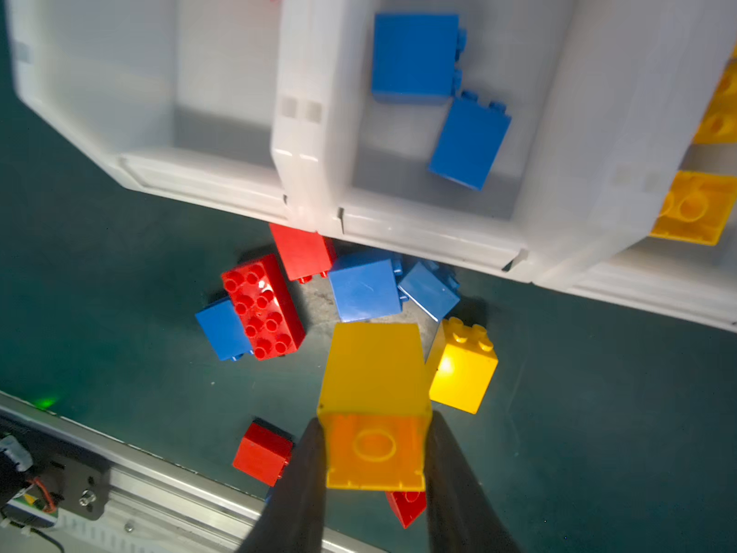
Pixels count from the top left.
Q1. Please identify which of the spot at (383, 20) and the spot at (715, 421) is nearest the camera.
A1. the spot at (383, 20)

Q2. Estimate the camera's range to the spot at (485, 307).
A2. 21 centimeters

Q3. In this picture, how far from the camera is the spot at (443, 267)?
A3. 19 centimeters

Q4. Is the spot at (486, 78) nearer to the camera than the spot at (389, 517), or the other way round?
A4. the spot at (486, 78)

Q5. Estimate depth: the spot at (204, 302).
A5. 24 centimeters

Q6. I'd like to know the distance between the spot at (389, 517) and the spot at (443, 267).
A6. 22 centimeters

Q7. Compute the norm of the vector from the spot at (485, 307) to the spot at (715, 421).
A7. 17 centimeters

